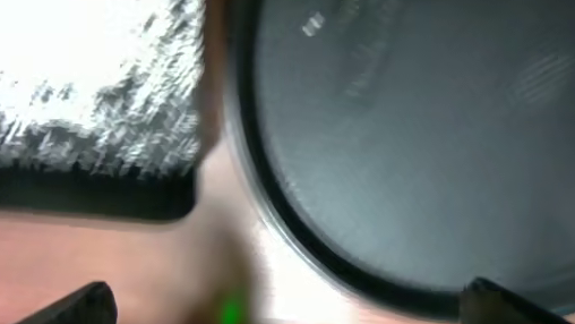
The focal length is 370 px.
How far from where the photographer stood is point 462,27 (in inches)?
7.79

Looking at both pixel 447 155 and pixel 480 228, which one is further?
pixel 480 228

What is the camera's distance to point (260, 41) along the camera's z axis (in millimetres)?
198

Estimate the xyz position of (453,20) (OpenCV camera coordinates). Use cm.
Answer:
(8.8, -7.5, 19.6)

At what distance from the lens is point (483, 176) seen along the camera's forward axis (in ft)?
0.779

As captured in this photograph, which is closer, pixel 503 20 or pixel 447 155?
pixel 503 20

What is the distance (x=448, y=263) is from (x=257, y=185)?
0.159 meters

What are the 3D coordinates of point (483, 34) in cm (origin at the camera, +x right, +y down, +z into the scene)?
(10.7, -6.9, 20.0)

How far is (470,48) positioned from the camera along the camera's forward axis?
202 millimetres

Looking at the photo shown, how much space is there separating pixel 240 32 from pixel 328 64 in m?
0.051

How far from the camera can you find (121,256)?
10.33 inches

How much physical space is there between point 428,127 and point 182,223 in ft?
0.564

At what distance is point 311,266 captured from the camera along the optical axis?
0.804 ft

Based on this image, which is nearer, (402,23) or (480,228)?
(402,23)

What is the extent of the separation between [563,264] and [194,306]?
0.929ft

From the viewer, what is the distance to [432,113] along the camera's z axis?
21.9 centimetres

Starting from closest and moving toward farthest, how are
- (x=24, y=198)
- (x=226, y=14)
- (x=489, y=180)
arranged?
(x=226, y=14)
(x=24, y=198)
(x=489, y=180)

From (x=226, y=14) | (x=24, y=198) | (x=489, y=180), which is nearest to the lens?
(x=226, y=14)

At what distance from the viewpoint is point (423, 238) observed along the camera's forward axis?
259mm

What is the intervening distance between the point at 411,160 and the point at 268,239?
111mm

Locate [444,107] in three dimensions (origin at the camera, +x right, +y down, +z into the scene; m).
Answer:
(0.093, -0.032, 0.217)

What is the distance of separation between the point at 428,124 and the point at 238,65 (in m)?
0.117

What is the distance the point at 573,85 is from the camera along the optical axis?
0.213 m
